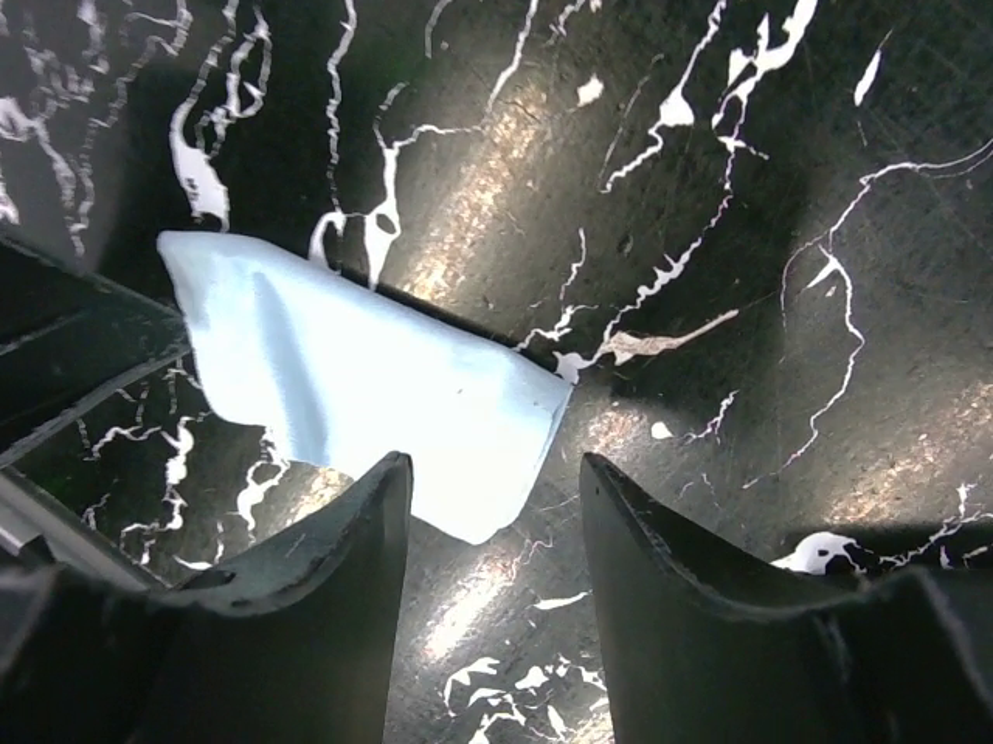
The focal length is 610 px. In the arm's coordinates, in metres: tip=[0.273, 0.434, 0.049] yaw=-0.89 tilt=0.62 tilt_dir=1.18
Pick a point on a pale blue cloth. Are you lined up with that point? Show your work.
Pale blue cloth: pixel (352, 378)
Spot straight below the gripper: (531, 410)
Gap right in the picture ≈ -0.058 m
Gap up in the picture ≈ 0.003 m
Picture right, in the arm's axes = (cos(yaw), sin(yaw)) = (cos(-0.89), sin(-0.89)) = (0.629, -0.777)
Picture up, in the arm's axes = (-sin(yaw), cos(yaw)) = (0.777, 0.629)
Move = gap right * picture right + gap up * picture up = -0.058 * (0.629, -0.777) + 0.003 * (0.777, 0.629) = (-0.034, 0.047) m
New position = tip + move = (0.273, 0.434) + (-0.034, 0.047) = (0.239, 0.481) m
Distance to move = sqrt((-0.034)^2 + 0.047^2) = 0.058 m
Lined up (within 0.02 m)? 0.058 >= 0.02, so no
